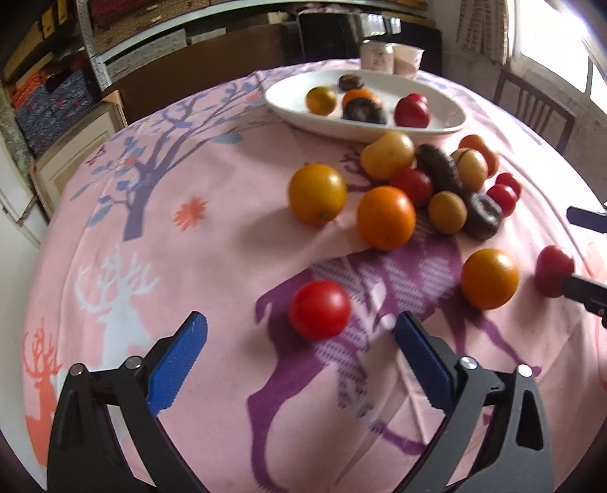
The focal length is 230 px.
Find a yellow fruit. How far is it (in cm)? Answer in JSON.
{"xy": [317, 187], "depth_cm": 13.0}
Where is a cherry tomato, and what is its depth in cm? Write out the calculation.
Position in the image: (319, 308)
Edges: (291, 324), (348, 296)
Span in the image = √((348 − 291)² + (324 − 296)²) = 64 px
Physical span ≈ 2.9 cm
Depth = focal length × physical span / span in the image = 230 × 2.9 / 64 = 10.4 cm
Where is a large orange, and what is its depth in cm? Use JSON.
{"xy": [386, 212], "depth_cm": 11.8}
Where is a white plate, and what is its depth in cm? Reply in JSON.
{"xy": [285, 96], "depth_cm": 26.0}
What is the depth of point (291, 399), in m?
0.096
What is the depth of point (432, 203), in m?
0.135
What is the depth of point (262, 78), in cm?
38.2
